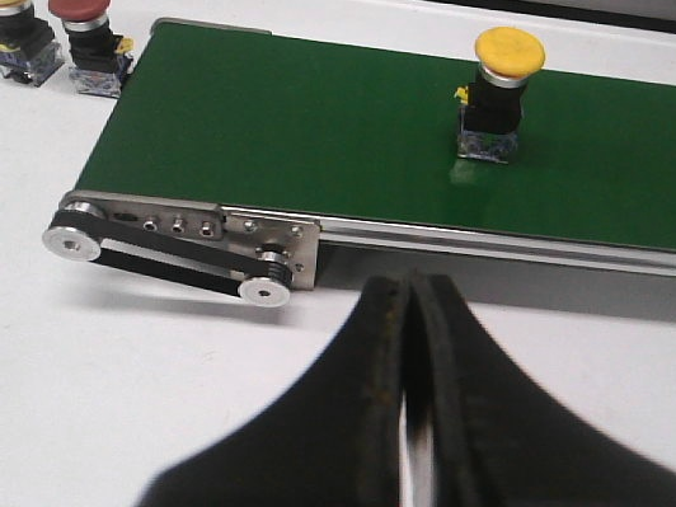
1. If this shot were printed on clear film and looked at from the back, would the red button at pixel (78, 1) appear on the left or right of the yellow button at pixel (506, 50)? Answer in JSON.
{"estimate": "right"}
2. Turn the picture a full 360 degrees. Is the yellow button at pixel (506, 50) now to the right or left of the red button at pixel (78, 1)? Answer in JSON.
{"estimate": "right"}
